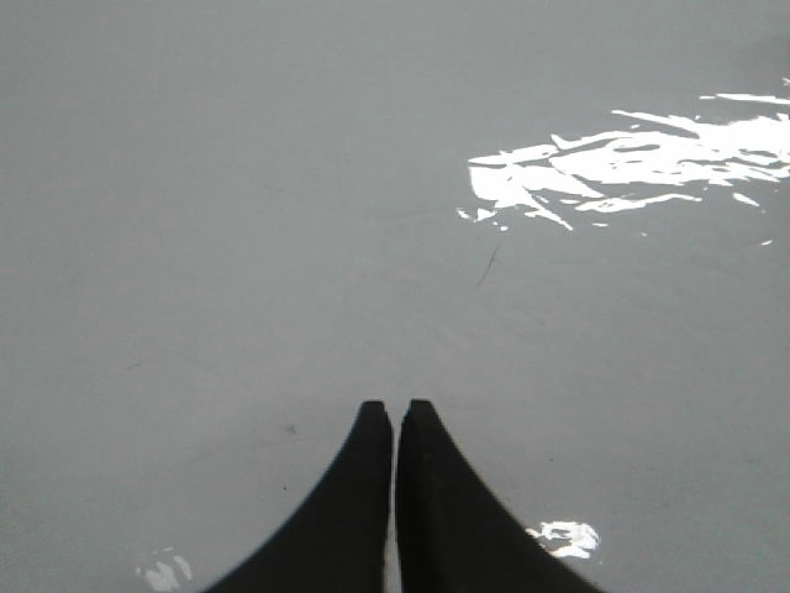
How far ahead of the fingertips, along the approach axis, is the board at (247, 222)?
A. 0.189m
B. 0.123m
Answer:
B
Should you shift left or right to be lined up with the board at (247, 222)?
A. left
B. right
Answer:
A
